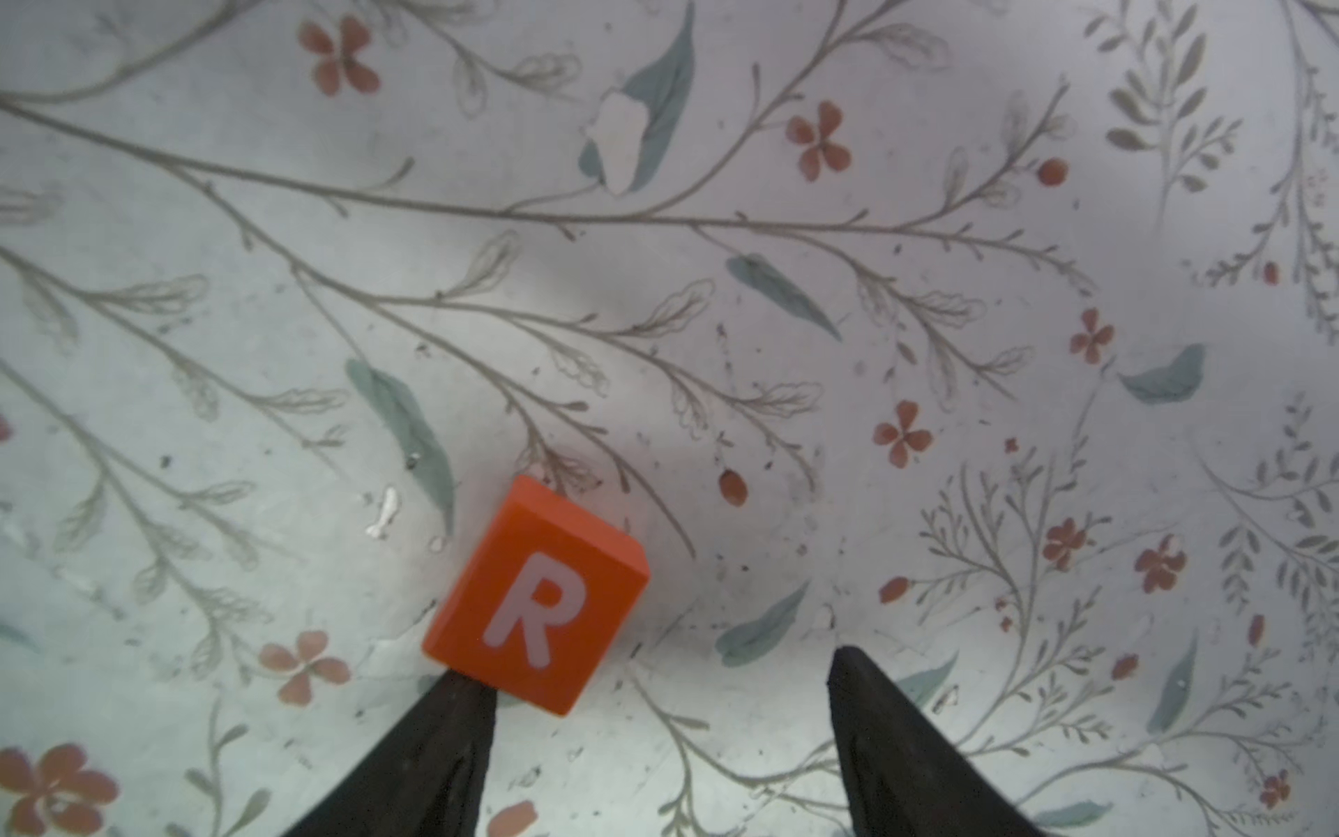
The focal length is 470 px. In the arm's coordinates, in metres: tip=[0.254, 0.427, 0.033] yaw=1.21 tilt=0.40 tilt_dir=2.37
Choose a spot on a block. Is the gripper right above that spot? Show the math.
Block: pixel (555, 577)
Going straight down, the gripper lands at: (658, 647)
Offset right in the image ≈ -0.021 m
Offset up in the image ≈ 0.025 m
Image right, in the arm's axes = (cos(yaw), sin(yaw)) = (cos(1.21), sin(1.21)) = (0.353, 0.936)
Image up, in the arm's axes = (-sin(yaw), cos(yaw)) = (-0.936, 0.353)
Move = offset right × image right + offset up × image up = -0.021 × (0.353, 0.936) + 0.025 × (-0.936, 0.353) = (-0.031, -0.011) m
New position = tip + move = (0.254, 0.427) + (-0.031, -0.011) = (0.223, 0.416) m
Length of the move = √((-0.031)² + (-0.011)²) = 0.033 m
Lined up (within 0.02 m)? 0.033 ≥ 0.02, so no
